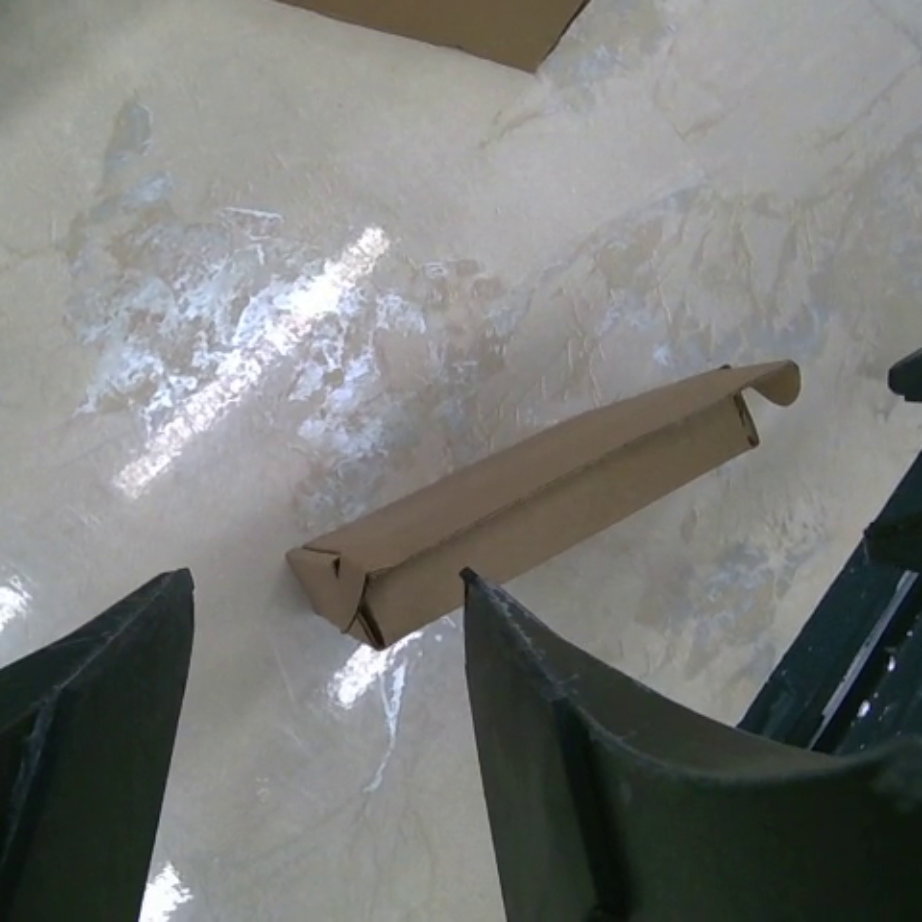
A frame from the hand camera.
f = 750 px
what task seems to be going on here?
picking up a cardboard box

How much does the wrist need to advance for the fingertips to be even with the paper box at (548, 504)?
Approximately 4.2 centimetres

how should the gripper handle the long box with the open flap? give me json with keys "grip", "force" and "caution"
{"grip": "close the fingers across its narrow width, near the middle", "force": "gentle, so the sides don't get crushed", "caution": "keep clear of the loose flap so it doesn't snag or tear"}

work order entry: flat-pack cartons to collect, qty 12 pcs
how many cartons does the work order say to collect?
the work order says to collect 12 pcs.

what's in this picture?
a long brown cardboard box with a loose flap lies on a shiny, scuffed pale floor, with dark gripper fingers in the foreground and part of another brown cardboard piece at the top.

